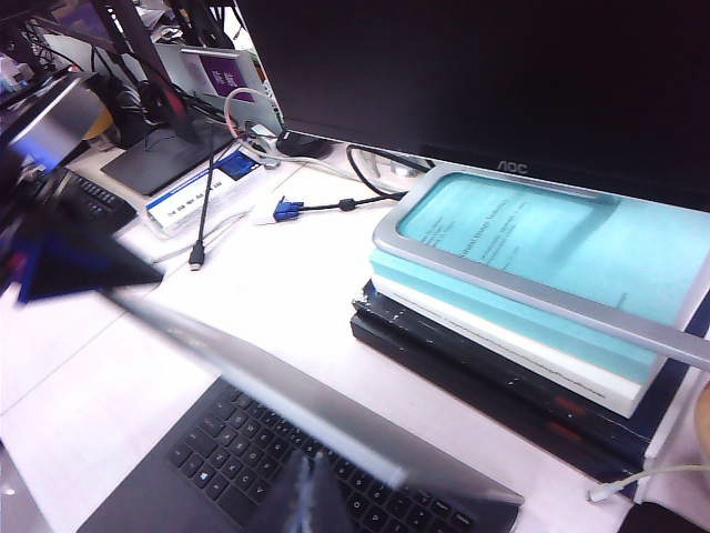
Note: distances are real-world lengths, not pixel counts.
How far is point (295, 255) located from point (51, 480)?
14.13 inches

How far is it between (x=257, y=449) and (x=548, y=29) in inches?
15.79

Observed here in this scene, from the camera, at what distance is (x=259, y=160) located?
86.3cm

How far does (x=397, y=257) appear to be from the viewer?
470mm

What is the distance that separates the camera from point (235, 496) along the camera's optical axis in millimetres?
434

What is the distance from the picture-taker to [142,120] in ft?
3.750

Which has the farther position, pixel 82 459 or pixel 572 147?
pixel 82 459

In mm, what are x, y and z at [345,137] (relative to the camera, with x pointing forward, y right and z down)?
(482, -15, -122)

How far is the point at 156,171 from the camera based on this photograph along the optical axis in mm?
947

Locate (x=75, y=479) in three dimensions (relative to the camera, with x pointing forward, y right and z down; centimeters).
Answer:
(50.5, -28.5, 21.4)

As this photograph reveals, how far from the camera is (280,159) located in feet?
2.815

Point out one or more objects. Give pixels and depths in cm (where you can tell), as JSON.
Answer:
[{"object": "keyboard", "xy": [287, 461]}, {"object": "black AOC monitor", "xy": [488, 78], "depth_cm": 33.5}]

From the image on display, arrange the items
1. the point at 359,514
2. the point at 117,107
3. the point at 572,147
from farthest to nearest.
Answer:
the point at 117,107
the point at 359,514
the point at 572,147

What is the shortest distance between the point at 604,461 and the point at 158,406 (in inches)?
17.02

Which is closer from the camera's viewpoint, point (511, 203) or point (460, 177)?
point (511, 203)

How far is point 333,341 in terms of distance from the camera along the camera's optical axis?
0.546m

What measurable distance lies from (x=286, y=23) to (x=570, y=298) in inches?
12.59

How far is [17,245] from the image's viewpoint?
283 millimetres
